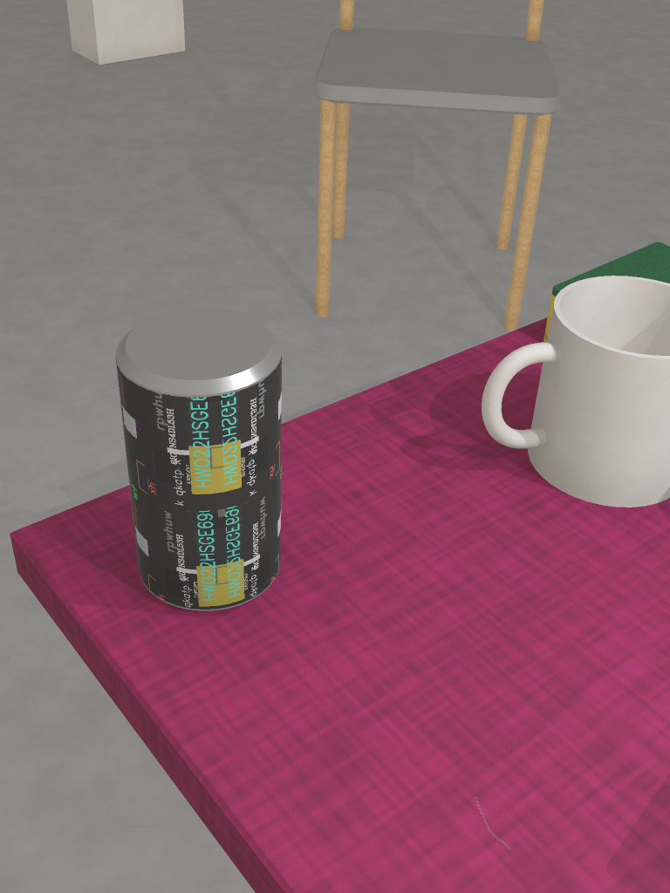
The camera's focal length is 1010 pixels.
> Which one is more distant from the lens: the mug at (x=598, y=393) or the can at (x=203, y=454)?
I'd go with the mug.
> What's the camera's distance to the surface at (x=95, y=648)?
It's about 43.9 cm away.
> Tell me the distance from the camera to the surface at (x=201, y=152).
About 276.6 cm from the camera.
